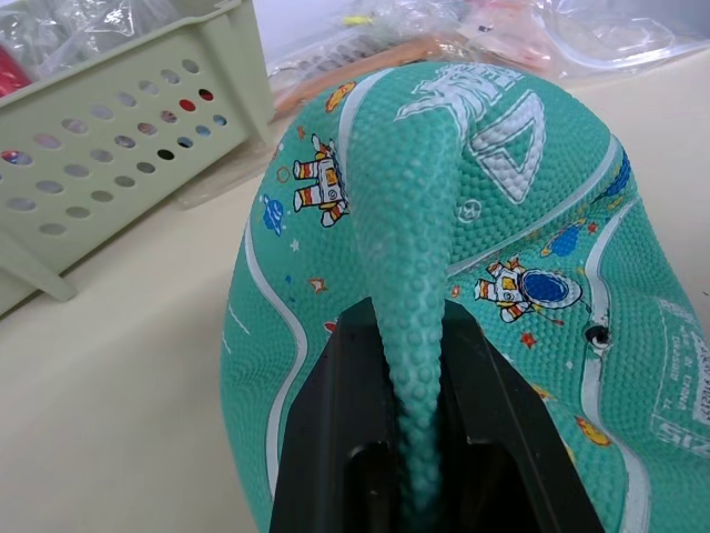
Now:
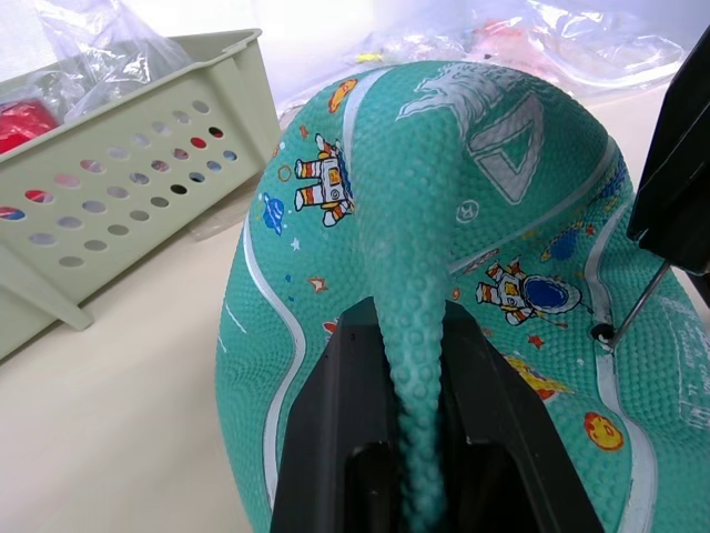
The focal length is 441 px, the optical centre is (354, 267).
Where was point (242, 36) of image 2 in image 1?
out of view
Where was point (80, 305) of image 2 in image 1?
[62, 275]
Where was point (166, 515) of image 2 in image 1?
[169, 494]
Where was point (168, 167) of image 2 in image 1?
[155, 130]
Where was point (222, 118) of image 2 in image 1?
[213, 79]
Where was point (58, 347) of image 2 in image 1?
[39, 318]
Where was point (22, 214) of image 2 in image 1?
[0, 177]
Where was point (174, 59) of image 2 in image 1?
[160, 11]
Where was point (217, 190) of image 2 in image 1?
[206, 156]
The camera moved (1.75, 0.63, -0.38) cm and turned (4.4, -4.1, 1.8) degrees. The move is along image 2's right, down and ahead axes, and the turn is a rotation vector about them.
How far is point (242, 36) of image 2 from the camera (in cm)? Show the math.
In image 1: out of view, so can't triangulate
Depth by eye: about 35.4 cm
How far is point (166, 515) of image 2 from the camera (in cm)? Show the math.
In image 1: (169, 494)
Lens distortion: small
With the camera's turn undone = (169, 494) rotated by (-4.4, 4.1, -1.8) degrees = (206, 537)
Parallax in x = 206 - 166 = 40 px
Pixels from centre = 206 - 354 = -148 px
Depth = (focal length * move right - pixels from centre * move ahead) / parallax = (441 * 1.75 - (-148) * (-0.38)) / 40 = (771.75 - 56.24) / 40 = 715.51 / 40 = 17.9 cm
